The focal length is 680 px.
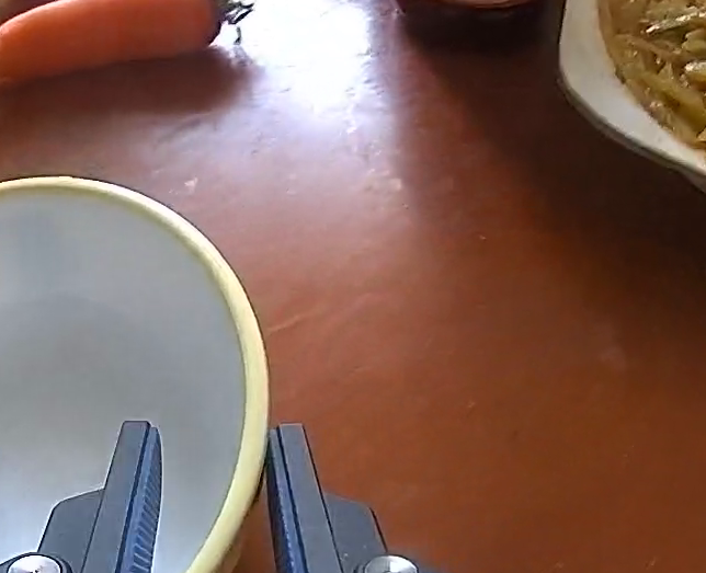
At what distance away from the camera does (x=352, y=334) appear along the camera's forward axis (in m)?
0.17

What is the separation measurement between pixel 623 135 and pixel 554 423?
0.243 feet

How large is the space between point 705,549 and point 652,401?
4.0 cm

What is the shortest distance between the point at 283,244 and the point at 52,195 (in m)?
0.07

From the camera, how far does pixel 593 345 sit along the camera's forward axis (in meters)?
0.17

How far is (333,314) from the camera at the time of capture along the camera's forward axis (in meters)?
0.17

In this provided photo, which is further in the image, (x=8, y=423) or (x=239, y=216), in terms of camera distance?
(x=239, y=216)

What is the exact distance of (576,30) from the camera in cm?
19.4

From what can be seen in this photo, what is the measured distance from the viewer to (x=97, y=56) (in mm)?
222

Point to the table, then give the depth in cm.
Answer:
[451,341], 17.0 cm

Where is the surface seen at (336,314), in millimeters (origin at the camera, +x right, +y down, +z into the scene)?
(-4, 7, 175)

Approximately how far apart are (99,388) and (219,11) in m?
0.14

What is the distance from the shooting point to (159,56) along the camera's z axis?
22.8cm

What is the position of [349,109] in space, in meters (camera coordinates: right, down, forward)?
(0.000, -0.058, 0.218)

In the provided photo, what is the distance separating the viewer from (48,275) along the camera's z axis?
0.14 meters

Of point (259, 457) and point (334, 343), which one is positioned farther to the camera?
point (334, 343)

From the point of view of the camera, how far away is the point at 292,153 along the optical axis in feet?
0.68
